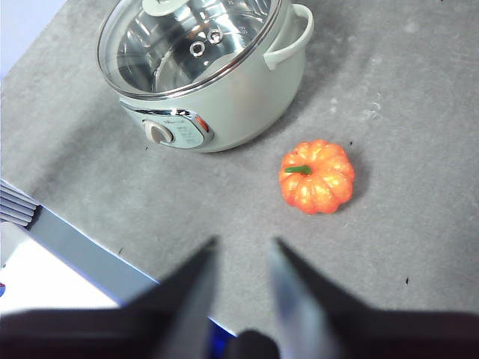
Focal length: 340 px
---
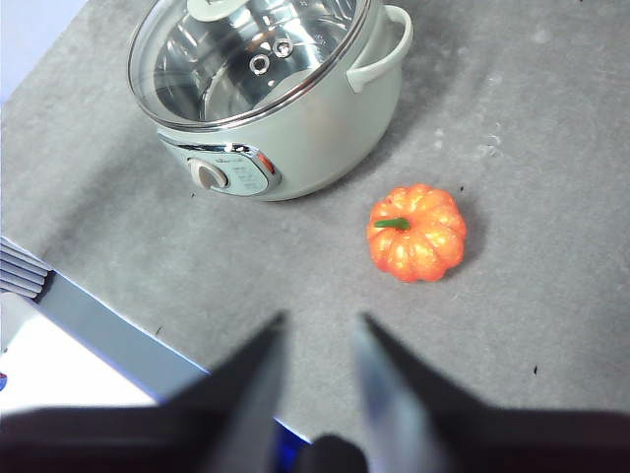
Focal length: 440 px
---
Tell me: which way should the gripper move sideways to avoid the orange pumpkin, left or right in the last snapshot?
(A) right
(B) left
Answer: (B)
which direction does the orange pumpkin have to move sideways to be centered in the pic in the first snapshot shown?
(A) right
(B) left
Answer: (B)
